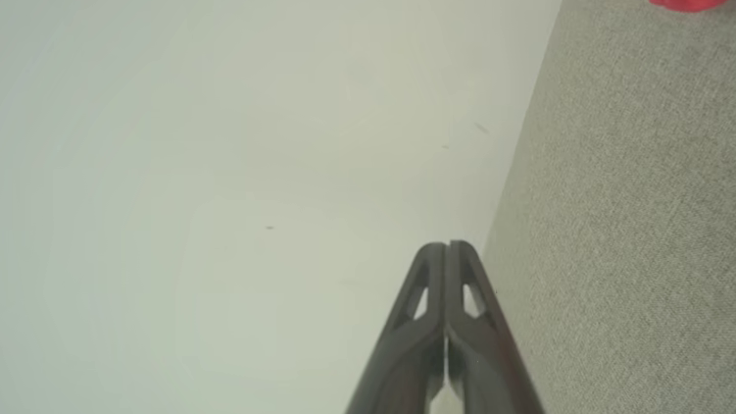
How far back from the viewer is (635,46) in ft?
0.856

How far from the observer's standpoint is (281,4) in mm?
485

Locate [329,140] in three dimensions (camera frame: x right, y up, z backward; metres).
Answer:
(-0.038, 0.068, -0.528)

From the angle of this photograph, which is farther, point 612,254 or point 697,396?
point 612,254

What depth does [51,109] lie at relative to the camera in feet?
1.697

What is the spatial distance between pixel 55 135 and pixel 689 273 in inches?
21.95

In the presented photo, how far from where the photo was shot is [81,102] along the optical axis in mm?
515

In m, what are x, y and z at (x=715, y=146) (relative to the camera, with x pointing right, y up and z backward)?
(0.144, 0.026, -0.180)

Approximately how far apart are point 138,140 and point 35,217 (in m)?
0.138

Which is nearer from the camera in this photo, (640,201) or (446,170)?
(640,201)

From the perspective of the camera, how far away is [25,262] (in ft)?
1.876

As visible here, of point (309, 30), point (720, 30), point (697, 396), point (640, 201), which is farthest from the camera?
point (309, 30)

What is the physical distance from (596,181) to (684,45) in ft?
0.287

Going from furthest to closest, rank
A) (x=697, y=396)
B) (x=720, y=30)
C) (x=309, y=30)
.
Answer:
(x=309, y=30) > (x=720, y=30) > (x=697, y=396)

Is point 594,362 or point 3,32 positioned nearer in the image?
point 594,362

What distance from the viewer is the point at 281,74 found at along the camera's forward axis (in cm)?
50.3

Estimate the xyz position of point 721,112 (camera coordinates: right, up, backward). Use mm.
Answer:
(147, 41, -180)

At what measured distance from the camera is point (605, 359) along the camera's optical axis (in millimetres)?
233

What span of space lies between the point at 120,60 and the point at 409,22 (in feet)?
0.883

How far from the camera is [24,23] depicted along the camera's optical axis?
0.491 meters

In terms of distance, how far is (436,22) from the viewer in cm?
49.4

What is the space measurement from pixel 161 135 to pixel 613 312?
0.455 meters

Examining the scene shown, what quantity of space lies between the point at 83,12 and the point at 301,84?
7.49 inches
